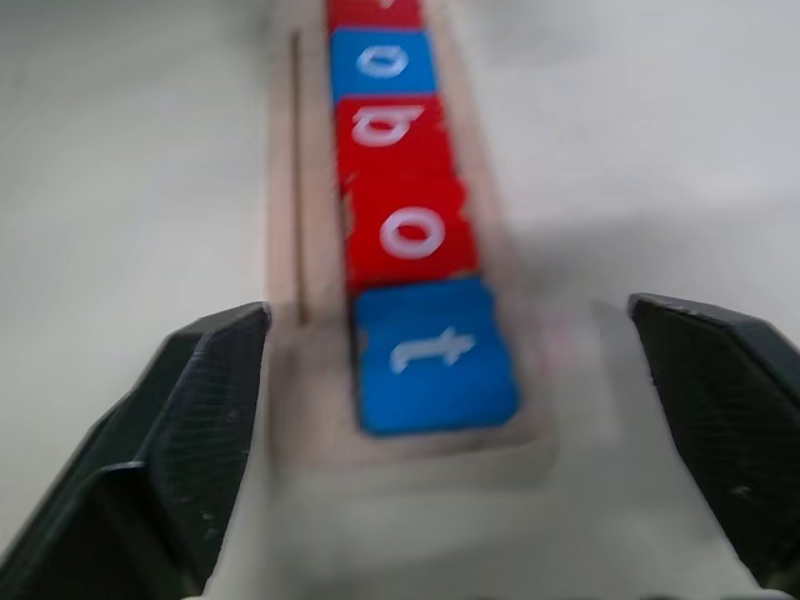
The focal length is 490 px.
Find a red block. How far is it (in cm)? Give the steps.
Pixel: (409, 230)
Endpoints: (347, 237), (466, 219)
Size in the image = sqrt((466 - 347)^2 + (237 - 219)^2) = 120 px
True size: about 2.8 cm
Distance = focal length * true size / size in the image = 490 * 2.8 / 120 = 11.4 cm
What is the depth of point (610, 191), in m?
0.138
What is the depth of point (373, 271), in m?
0.108
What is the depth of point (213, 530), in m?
0.069
